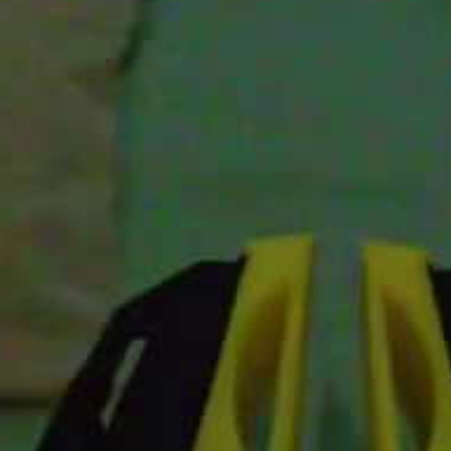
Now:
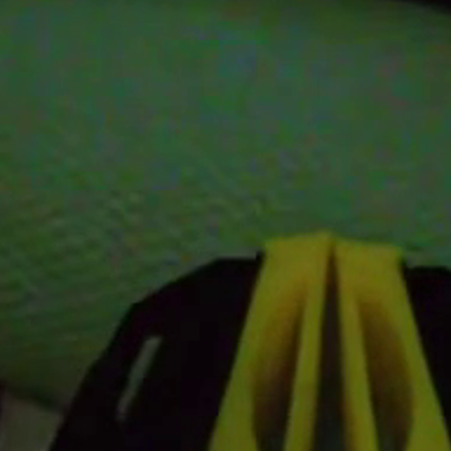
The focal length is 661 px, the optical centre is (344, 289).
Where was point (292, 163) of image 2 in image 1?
out of view
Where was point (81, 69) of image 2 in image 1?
out of view
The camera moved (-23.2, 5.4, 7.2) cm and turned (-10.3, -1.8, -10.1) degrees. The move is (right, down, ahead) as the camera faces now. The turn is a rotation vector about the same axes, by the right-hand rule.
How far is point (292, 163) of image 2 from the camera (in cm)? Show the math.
Match in image 1: out of view, so can't triangulate
Depth by eye ≈ 26.5 cm
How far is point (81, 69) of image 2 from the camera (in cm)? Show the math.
Match in image 1: out of view, so can't triangulate
Depth by eye ≈ 26.5 cm
